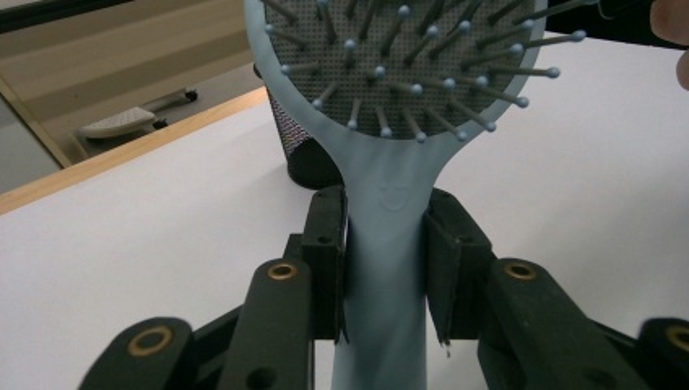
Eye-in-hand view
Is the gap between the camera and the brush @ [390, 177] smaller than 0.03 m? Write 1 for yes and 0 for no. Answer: 0
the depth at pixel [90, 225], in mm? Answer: 303 mm
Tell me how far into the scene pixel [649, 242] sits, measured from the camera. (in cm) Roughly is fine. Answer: 21 cm
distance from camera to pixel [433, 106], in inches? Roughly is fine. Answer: 3 in
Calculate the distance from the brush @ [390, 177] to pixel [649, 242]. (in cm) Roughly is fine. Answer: 22 cm
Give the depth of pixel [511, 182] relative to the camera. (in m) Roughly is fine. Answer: 0.27 m
